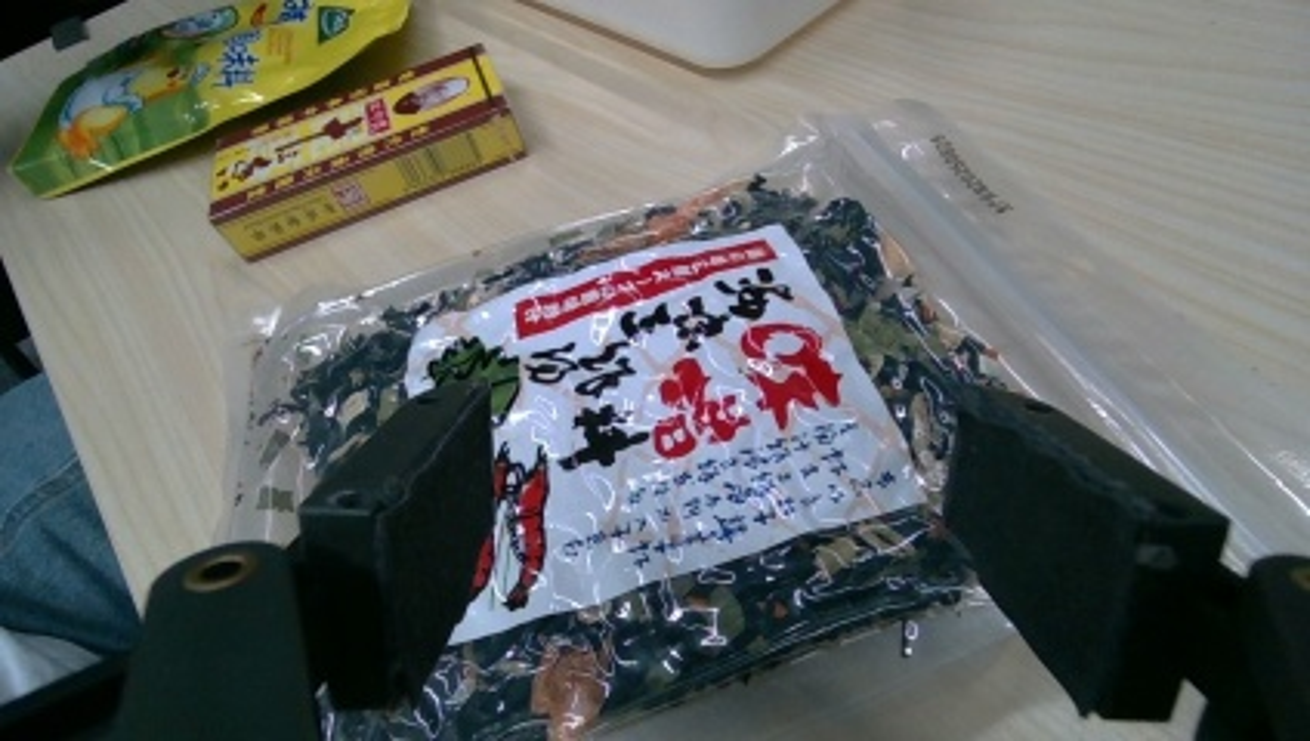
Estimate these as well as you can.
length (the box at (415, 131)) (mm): 119
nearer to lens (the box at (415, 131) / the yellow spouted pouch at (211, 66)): box
